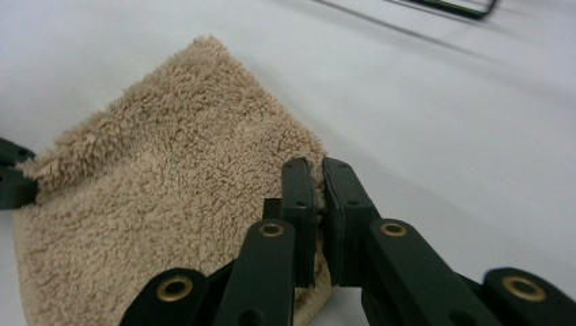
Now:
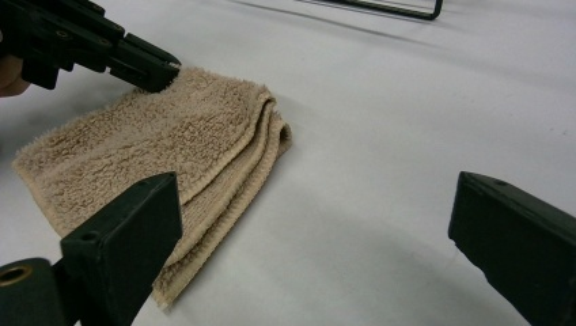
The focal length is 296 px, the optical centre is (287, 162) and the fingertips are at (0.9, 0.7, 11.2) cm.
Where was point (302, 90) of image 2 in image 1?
[317, 106]
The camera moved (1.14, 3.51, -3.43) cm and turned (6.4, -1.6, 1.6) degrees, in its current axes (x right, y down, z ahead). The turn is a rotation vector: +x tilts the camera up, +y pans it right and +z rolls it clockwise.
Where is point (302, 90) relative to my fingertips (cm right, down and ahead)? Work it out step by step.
In image 1: (317, 106)
Lens distortion: small
Without the rotation = (317, 106) rotated by (-6.4, 1.6, -1.6) degrees = (324, 139)
Disparity in y = 139 - 90 = 49 px
Pixels from centre = 139 - 162 = -23 px
Depth = (focal length × move down - pixels from centre × move ahead) / disparity = (296 × 3.51 - (-23) × (-3.43)) / 49 = (1038.96 - 78.89) / 49 = 960.07 / 49 = 19.6 cm
Right of the camera = (x - centre x) × depth / focal length = (302 - 287) × 19.6 / 296 = 1.0 cm
Down from the camera = (y - centre y) × depth / focal length = (90 - 162) × 19.6 / 296 = -4.8 cm
From the fingertips = (right, down, depth) - fingertips = (1.0, -4.8, 19.6) - (0.9, 0.7, 11.2) = (0.1, -5.5, 8.4) cm
Between the fingers? no
